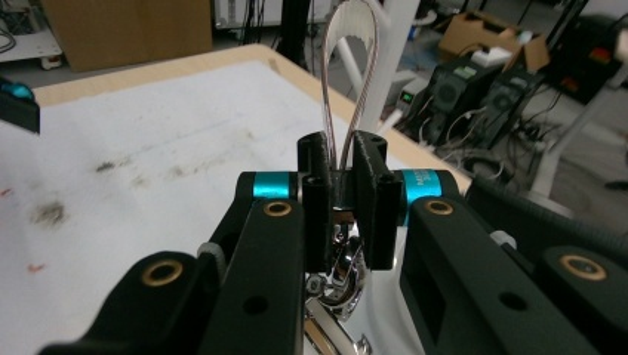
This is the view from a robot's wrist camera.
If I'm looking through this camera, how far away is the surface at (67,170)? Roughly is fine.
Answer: about 321 mm
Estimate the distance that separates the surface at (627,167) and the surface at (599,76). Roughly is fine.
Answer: about 760 mm
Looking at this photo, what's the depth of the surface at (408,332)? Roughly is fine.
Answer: about 236 mm
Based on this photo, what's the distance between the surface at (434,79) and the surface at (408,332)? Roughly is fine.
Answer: about 1332 mm
